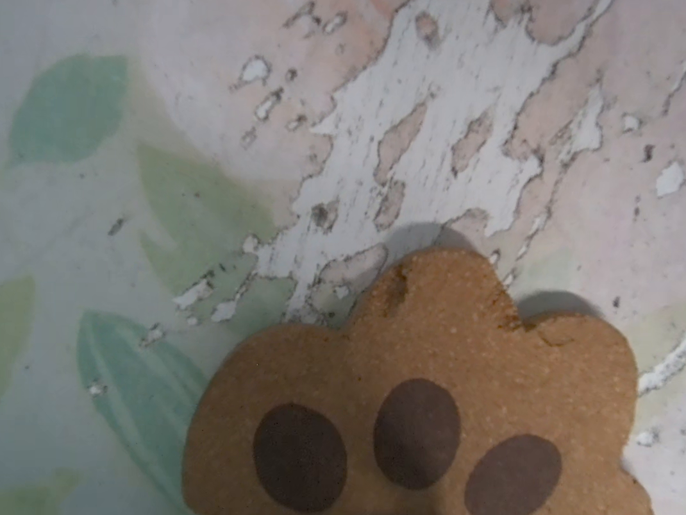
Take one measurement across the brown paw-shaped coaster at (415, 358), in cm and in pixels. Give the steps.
Real size ≈ 10.3 cm
Edges: (184, 484), (628, 432)
Size in pixels = √((628 - 184)² + (484 - 432)²) = 447 px
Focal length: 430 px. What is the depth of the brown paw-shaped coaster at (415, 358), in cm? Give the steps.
Distance = focal length · real size / size in pixels = 430 · 10.3 / 447 = 9.9 cm
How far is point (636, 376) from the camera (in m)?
0.102
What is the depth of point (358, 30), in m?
0.087
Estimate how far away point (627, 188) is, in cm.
10.1
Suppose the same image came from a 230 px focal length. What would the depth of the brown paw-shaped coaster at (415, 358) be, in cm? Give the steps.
Distance = focal length · real size / size in pixels = 230 · 10.3 / 447 = 5.3 cm
